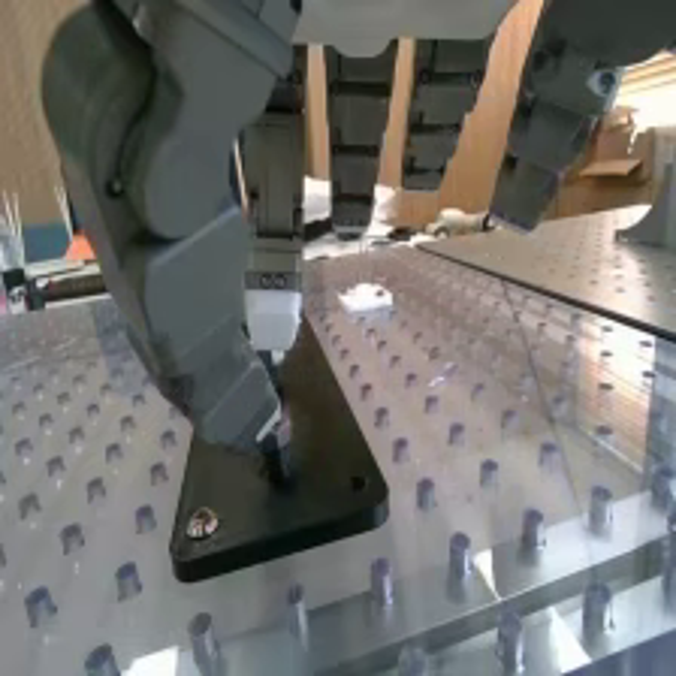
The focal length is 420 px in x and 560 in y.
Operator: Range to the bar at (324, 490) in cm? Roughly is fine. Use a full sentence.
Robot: The bar at (324, 490) appears at a camera distance of 14 cm.
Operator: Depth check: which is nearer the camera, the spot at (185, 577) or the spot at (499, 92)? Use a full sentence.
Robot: Out of the spot at (185, 577) and the spot at (499, 92), closest to the camera is the spot at (185, 577).
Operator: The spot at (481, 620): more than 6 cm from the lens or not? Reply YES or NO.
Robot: YES
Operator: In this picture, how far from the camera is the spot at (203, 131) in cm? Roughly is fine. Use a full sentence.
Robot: The distance between the lens and the spot at (203, 131) is 6 cm.
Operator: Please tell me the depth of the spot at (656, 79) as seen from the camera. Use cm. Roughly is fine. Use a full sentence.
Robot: The spot at (656, 79) lies at roughly 269 cm from the camera.
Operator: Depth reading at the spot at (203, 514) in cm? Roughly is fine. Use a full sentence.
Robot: From where the picture was taken, the spot at (203, 514) is about 13 cm away.
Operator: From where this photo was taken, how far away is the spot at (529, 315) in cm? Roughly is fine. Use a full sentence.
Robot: The distance between the lens and the spot at (529, 315) is 29 cm.
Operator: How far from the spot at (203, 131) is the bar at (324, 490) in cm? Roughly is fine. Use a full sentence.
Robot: As the crow flies, the bar at (324, 490) to the spot at (203, 131) is 10 cm.
